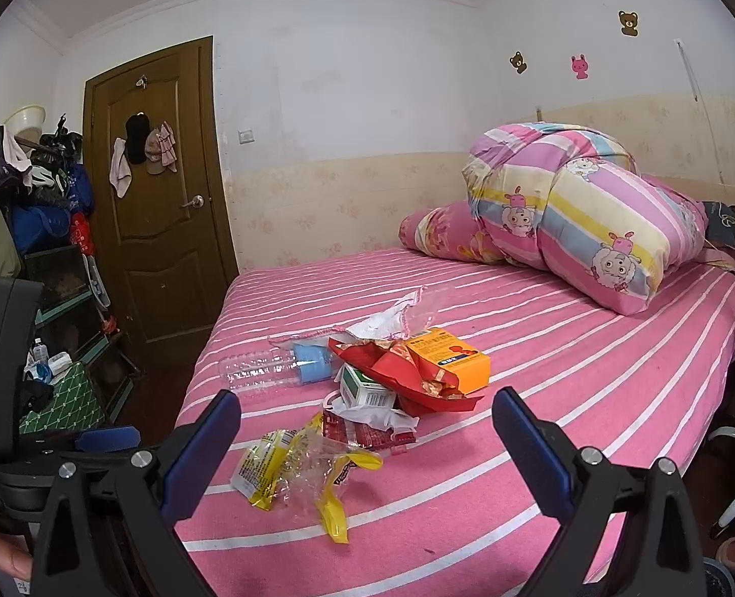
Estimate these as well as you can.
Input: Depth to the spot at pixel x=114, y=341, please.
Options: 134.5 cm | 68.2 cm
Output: 134.5 cm
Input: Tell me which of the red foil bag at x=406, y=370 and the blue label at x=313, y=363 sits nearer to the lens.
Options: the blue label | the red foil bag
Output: the red foil bag
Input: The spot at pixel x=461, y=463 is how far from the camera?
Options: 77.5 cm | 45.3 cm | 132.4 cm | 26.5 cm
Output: 26.5 cm
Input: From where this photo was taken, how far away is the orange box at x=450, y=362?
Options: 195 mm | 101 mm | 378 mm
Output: 378 mm
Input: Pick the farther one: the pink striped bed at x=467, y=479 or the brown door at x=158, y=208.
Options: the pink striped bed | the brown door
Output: the brown door
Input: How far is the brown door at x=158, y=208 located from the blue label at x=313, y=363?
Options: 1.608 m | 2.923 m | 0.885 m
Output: 1.608 m
